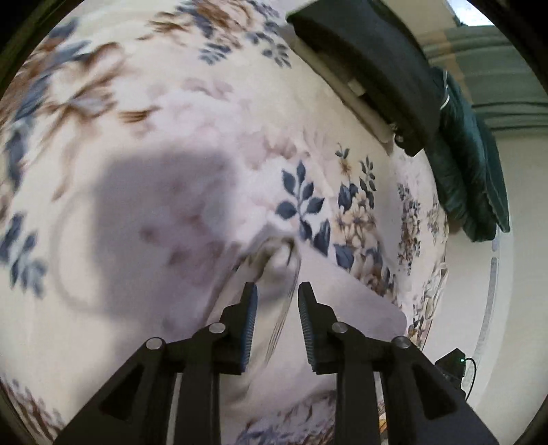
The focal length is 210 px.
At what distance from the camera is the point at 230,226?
0.181 metres

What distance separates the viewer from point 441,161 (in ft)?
1.863

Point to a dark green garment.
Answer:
[469, 154]

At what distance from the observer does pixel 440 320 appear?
30.50 inches

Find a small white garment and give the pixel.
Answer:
[343,301]

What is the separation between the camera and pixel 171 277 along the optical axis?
0.151 m

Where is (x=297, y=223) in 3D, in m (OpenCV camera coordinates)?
(0.026, -0.011, 0.231)

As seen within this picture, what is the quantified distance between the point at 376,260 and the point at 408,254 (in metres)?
0.183

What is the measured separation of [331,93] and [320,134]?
0.094m

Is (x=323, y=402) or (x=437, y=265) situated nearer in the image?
(x=323, y=402)

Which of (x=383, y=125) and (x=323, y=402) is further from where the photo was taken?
(x=383, y=125)

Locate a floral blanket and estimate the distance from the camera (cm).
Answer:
(171, 137), 14.4 cm

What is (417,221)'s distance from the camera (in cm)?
48.6

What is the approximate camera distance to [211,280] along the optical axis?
17.2cm

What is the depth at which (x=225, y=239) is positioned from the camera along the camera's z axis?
0.179 meters

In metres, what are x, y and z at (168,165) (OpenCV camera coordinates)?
(-0.083, -0.054, 0.145)

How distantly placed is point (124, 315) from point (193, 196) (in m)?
0.113

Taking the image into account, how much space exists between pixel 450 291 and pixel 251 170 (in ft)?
3.947

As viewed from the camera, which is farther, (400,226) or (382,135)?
(400,226)

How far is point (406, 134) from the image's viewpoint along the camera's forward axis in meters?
0.291
